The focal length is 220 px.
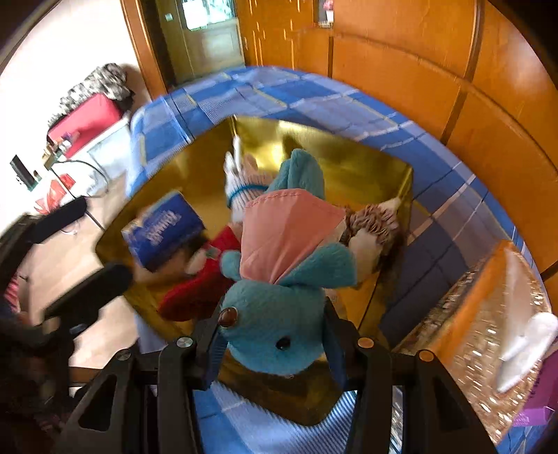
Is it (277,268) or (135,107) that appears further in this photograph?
(135,107)

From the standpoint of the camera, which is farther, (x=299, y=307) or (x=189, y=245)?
(x=189, y=245)

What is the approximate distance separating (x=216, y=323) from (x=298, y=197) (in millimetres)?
79

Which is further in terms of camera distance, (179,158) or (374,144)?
(374,144)

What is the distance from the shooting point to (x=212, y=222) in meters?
0.242

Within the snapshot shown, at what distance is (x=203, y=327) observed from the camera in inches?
3.47

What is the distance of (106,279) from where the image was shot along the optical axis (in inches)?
2.90

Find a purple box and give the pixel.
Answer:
(537,401)

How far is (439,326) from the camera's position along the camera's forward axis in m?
0.098

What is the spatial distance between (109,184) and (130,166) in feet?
3.863

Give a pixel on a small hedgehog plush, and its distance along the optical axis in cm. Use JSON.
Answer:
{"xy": [373, 227], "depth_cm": 17.7}

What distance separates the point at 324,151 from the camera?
0.859 ft

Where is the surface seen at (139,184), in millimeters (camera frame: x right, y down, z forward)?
(-229, -101, 302)

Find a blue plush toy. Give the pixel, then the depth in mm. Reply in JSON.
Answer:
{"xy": [279, 314], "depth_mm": 92}

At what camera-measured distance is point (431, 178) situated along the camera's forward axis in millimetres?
256

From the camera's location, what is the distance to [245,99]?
1.371 ft

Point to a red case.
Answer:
(83, 118)

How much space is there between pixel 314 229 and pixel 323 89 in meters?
0.500

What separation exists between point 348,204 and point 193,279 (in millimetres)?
189

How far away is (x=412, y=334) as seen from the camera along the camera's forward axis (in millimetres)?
135

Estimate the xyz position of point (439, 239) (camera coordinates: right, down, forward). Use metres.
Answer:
(0.201, -0.005, 0.205)
